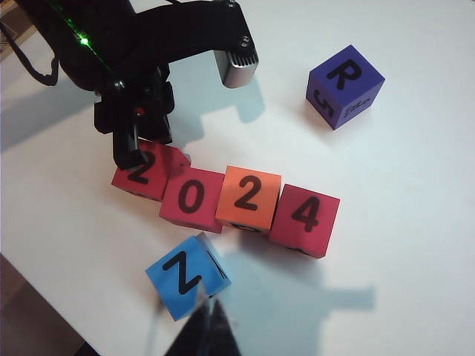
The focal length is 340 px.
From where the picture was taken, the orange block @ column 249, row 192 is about 11.8 in away.
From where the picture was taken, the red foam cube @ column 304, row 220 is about 11.4 in away.
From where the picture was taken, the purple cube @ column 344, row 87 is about 12.7 in away.
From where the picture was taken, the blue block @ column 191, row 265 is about 11.4 in away.
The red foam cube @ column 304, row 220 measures 1.9 in across.
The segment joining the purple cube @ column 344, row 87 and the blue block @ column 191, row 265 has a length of 8.5 in.
